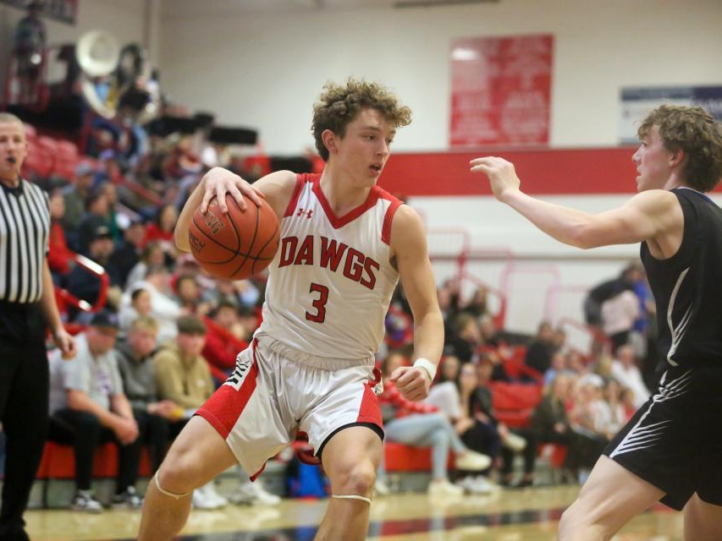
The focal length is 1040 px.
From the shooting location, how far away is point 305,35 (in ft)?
66.6

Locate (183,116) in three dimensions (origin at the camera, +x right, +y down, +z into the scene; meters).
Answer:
(-3.08, -2.67, 17.92)

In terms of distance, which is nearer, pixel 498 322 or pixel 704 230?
pixel 704 230

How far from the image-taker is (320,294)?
399 cm

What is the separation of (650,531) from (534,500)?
2341 millimetres

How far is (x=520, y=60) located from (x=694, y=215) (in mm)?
15497

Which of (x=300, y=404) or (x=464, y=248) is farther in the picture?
(x=464, y=248)

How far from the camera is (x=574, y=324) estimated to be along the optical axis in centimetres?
1694

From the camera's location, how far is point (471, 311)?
14813mm

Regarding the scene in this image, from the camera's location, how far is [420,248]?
13.2 ft

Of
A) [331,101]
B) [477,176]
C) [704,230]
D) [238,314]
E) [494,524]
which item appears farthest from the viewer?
[477,176]

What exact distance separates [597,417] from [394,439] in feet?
9.74

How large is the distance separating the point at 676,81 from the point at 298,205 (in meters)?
15.3

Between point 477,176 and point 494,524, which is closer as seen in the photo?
point 494,524

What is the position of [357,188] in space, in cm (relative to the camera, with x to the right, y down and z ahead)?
(-1, -33, 409)

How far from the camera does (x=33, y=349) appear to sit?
5347mm

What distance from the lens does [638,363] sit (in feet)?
46.6

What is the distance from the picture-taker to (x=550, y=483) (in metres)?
11.6

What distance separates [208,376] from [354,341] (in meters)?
4.69

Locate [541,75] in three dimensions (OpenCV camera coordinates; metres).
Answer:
(3.19, -3.46, 18.39)

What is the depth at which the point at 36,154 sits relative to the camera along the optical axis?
45.0 ft

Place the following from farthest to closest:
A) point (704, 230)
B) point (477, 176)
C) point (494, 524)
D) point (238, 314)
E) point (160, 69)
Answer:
point (160, 69) > point (477, 176) > point (238, 314) > point (494, 524) > point (704, 230)

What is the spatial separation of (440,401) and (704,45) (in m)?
10.3
